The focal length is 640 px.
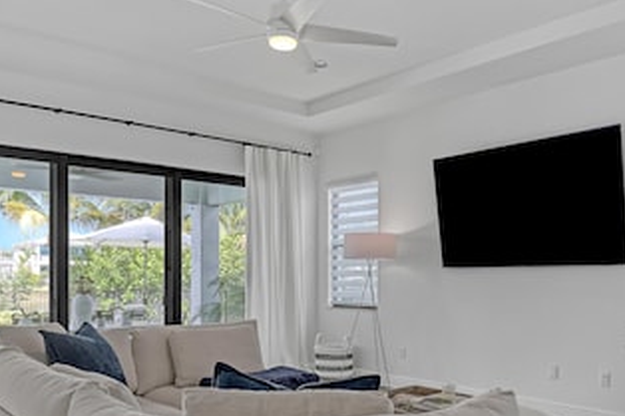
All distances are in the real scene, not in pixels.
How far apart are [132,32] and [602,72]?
3383 millimetres

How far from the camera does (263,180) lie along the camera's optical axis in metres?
6.71

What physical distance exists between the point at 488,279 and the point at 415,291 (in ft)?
2.86

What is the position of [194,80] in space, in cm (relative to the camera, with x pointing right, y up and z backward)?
(-99, 106, -571)

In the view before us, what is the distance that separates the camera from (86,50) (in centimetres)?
501

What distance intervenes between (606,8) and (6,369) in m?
3.86

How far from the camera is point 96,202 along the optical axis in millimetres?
5792

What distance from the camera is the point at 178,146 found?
6.28 meters

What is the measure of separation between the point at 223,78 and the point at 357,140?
165 centimetres

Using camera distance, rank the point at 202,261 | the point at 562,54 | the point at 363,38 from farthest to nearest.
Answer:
the point at 202,261 > the point at 562,54 > the point at 363,38

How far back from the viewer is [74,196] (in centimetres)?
567

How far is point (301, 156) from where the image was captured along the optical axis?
708 cm

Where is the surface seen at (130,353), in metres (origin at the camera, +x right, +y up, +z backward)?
(-1.13, -0.92, -4.02)

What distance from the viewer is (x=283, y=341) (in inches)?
260

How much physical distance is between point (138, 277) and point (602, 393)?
409 cm

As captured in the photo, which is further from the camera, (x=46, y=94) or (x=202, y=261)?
(x=202, y=261)

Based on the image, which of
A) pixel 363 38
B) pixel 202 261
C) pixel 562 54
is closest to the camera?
pixel 363 38

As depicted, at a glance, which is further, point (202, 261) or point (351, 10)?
point (202, 261)

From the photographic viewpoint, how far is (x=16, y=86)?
5.32 m

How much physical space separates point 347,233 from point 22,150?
2920 millimetres

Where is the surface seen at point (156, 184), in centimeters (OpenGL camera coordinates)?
(-145, 20, -620)

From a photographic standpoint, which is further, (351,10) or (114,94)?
(114,94)

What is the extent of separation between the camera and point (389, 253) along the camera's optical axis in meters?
5.93
